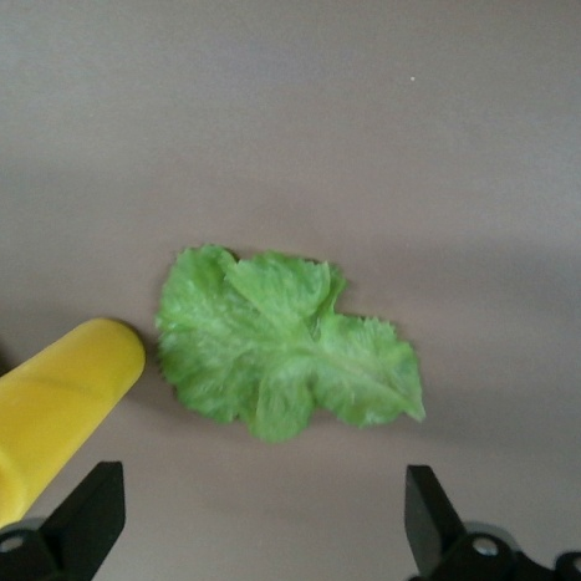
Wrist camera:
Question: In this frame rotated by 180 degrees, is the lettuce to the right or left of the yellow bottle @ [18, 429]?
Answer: Left.

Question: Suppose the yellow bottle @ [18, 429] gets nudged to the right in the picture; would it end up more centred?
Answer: Yes.

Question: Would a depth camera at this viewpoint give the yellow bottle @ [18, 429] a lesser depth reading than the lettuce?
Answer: Yes.

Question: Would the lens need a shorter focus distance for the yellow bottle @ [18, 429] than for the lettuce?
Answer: Yes.

